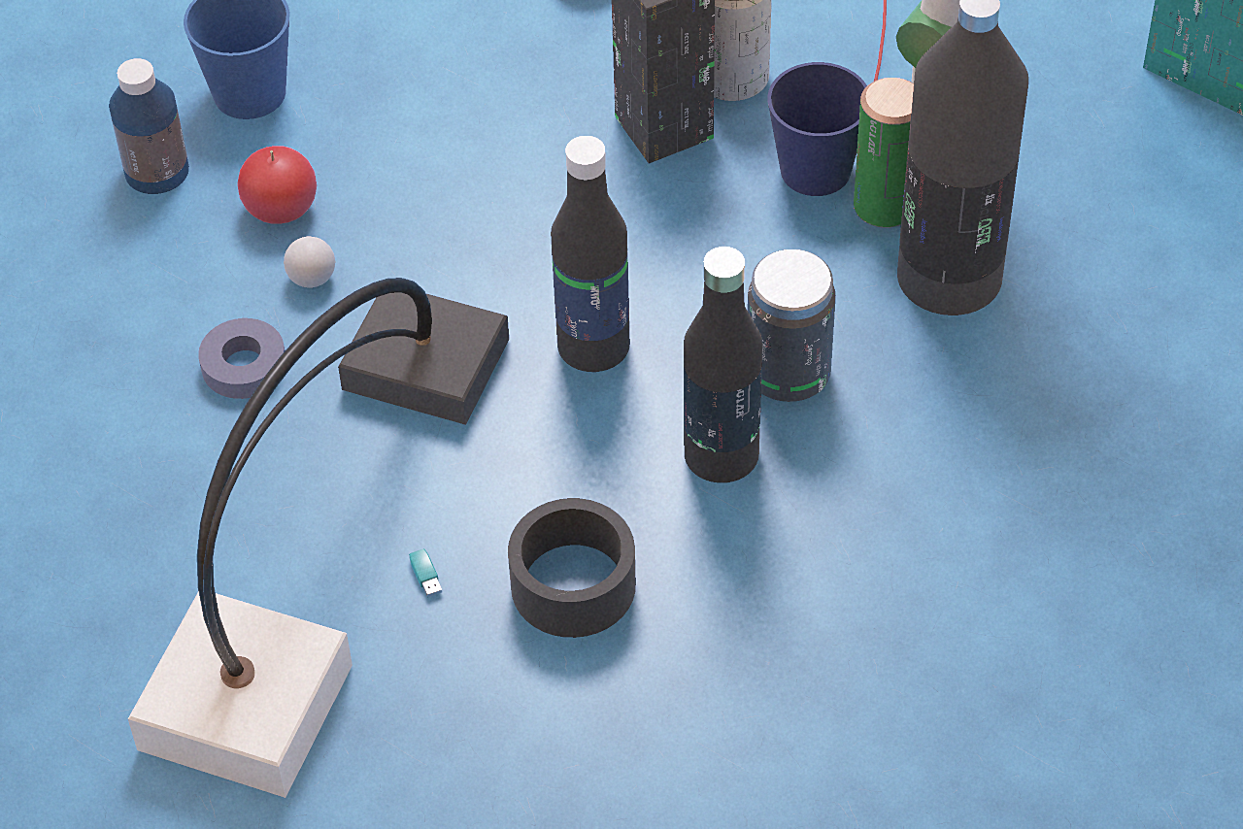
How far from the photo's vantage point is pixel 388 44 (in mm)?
2525

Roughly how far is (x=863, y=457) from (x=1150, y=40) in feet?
1.67

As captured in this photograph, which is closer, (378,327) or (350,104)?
(378,327)

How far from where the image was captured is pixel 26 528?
7.216 feet

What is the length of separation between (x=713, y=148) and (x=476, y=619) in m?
0.53

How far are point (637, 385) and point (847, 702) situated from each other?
0.34 meters

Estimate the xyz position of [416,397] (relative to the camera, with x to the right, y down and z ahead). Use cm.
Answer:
(-16.5, -1.4, 224.7)

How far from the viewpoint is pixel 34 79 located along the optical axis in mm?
2506

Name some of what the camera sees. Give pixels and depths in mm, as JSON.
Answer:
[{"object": "cup", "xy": [816, 125], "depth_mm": 2419}]

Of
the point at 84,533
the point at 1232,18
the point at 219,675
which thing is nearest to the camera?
the point at 219,675

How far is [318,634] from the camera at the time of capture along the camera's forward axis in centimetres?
207.6

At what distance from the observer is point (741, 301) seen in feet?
6.80

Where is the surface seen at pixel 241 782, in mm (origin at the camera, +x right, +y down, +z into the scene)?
(-278, 270, 2050)

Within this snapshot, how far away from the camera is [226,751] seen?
2.02 meters

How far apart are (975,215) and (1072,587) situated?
307mm

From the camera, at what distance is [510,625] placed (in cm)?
213.4

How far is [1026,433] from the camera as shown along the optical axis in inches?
88.12

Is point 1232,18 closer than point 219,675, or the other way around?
point 219,675
